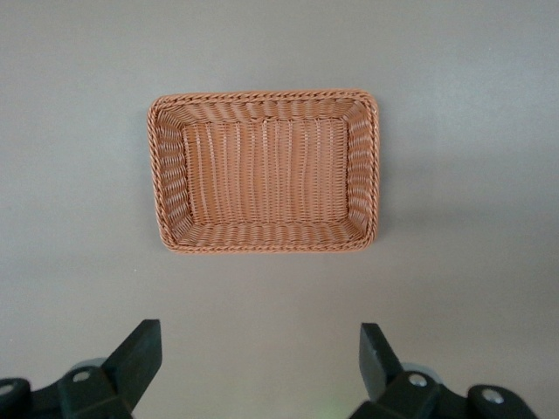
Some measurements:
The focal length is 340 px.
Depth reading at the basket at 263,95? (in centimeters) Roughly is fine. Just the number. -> 50
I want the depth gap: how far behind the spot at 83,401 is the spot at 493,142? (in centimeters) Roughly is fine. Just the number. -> 47
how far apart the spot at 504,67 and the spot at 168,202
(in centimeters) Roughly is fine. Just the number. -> 58
